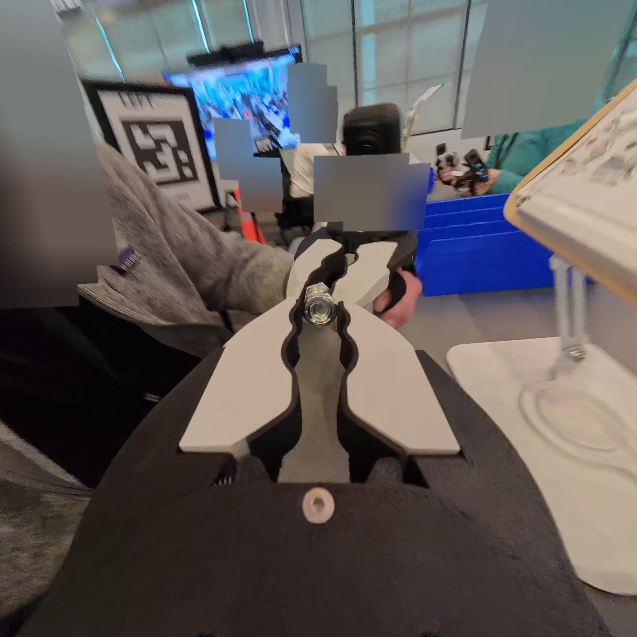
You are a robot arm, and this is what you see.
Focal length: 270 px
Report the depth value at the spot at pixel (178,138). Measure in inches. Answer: 28.1 in.
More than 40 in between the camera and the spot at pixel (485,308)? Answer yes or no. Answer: No.
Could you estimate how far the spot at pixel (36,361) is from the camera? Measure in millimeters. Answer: 228 mm.
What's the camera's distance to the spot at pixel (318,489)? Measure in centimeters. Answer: 5.2 cm.
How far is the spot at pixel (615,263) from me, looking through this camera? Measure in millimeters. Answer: 142 mm.
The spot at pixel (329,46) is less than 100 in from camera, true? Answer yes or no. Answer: No.
